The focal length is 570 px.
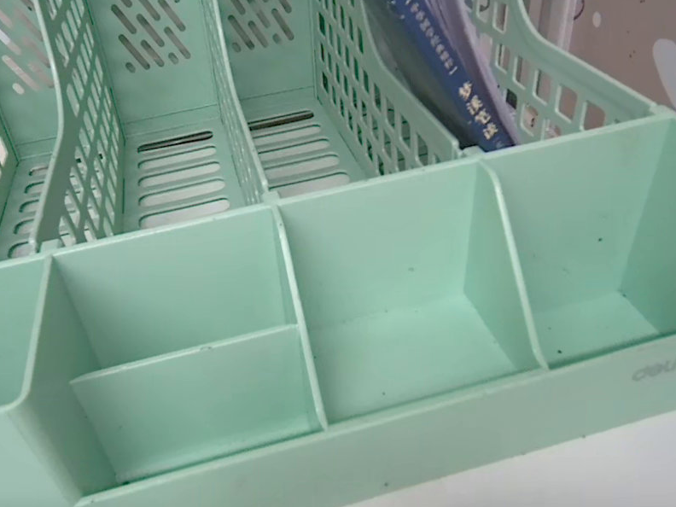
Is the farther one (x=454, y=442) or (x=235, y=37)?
(x=235, y=37)

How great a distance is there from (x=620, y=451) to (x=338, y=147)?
0.804 feet

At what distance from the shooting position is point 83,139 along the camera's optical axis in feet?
0.953

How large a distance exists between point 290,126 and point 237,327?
235 mm

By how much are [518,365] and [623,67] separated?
0.281 metres

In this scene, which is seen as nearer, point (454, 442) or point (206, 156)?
point (454, 442)

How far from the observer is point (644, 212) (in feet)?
0.834

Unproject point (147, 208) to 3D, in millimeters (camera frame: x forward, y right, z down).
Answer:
(363, -125, -27)

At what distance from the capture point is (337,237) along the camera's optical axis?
0.223 m

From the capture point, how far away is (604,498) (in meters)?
0.218

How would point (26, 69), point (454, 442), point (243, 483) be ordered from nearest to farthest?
1. point (243, 483)
2. point (454, 442)
3. point (26, 69)

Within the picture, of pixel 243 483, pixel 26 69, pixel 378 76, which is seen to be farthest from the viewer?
pixel 26 69

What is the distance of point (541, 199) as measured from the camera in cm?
23.9

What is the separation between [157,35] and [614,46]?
32.3cm

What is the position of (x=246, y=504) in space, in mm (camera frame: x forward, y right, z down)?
(198, -33, 81)

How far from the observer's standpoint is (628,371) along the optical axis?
0.222m

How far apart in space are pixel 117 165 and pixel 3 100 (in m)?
0.107

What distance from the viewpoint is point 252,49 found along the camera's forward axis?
17.00 inches

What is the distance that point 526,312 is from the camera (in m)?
0.212

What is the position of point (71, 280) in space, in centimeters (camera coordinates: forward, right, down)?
(19.7, -9.6, 0.9)

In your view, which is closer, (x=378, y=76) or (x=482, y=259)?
(x=482, y=259)

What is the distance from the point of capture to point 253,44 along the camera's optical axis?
0.430 meters

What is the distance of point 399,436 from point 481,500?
0.043 m
